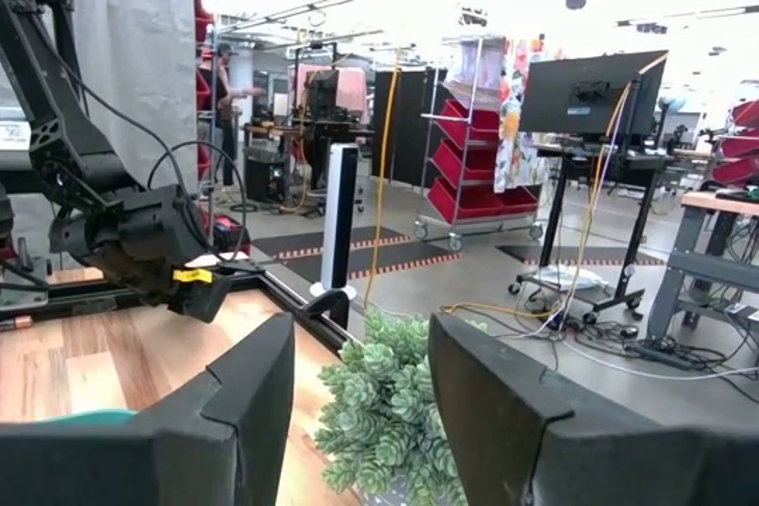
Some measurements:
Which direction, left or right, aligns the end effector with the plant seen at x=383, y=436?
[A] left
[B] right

B

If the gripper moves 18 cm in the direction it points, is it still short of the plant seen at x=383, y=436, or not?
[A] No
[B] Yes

A

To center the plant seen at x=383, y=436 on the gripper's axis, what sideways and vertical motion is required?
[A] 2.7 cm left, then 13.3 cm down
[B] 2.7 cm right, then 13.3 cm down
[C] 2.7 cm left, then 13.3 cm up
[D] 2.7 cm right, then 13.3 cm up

B

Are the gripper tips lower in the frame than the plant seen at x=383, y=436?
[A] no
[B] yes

A

